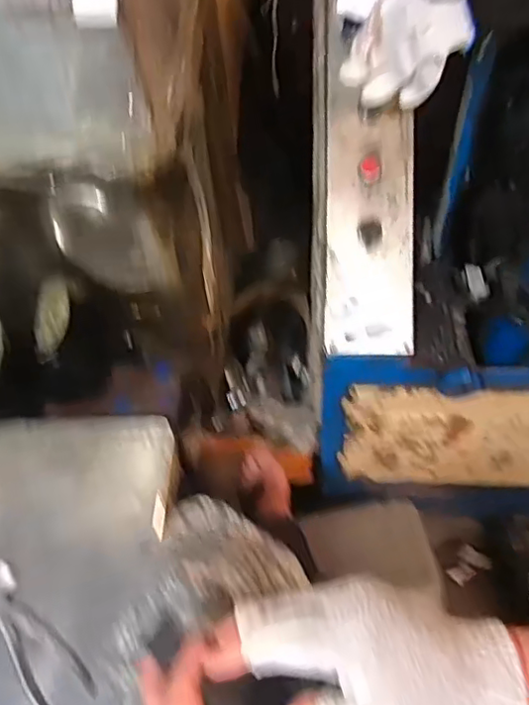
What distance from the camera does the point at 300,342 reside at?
124.6 centimetres

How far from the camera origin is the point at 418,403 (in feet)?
3.223

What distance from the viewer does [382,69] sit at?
0.733 meters

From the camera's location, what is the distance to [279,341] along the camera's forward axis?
1.234 m

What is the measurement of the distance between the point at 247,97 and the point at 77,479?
3.834 ft

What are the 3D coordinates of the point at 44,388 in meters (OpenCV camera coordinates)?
(-0.294, 0.048, 0.813)

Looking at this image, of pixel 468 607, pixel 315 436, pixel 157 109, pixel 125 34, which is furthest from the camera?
pixel 468 607

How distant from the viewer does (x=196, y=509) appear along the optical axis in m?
0.622

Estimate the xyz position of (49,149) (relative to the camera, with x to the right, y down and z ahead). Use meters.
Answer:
(-0.197, -0.186, 0.549)

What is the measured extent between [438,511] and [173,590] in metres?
1.051

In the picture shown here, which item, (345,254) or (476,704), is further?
(345,254)

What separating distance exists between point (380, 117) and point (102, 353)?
53.0 centimetres

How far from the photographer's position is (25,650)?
0.550 metres

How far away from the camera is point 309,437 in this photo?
1.137m

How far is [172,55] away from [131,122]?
0.102 m

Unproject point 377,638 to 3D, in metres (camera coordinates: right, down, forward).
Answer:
(0.052, 0.132, 0.286)

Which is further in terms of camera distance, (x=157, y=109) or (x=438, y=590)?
(x=438, y=590)

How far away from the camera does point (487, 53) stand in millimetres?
749

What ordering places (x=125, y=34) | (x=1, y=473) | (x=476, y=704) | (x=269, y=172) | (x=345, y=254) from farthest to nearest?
(x=269, y=172)
(x=345, y=254)
(x=1, y=473)
(x=125, y=34)
(x=476, y=704)

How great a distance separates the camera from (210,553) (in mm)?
491

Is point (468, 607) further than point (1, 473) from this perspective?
Yes

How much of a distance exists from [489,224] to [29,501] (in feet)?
3.427

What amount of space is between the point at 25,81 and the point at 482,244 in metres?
1.050
